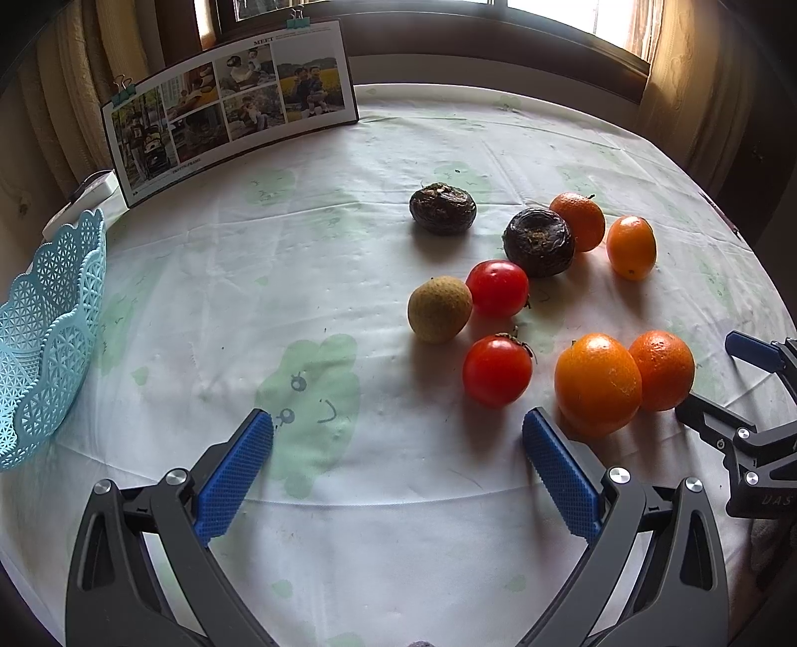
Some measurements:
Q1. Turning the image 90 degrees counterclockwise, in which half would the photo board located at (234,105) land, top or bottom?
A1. bottom

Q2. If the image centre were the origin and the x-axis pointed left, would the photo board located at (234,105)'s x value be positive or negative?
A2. positive

